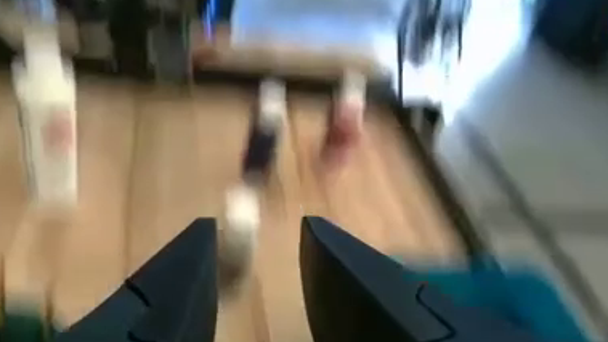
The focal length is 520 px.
Pixel (271, 26) is how far from the camera? In feet, please. -> 9 ft
Which sits further from the lens, pixel (403, 106) or pixel (538, 118)? -> pixel (538, 118)
How far is pixel (581, 103) from where the picture was taken? In feet, please. -> 10 ft
Camera-to-pixel (518, 164) range? In feet, please. -> 8 ft
Work out how far pixel (453, 134) is from the camera's viewpoint. In feet, please. -> 8 ft
Is pixel (466, 297) less than 3 ft out from the lens? -> yep
how far between pixel (581, 103) and pixel (271, 26)
In feet, please. -> 6 ft
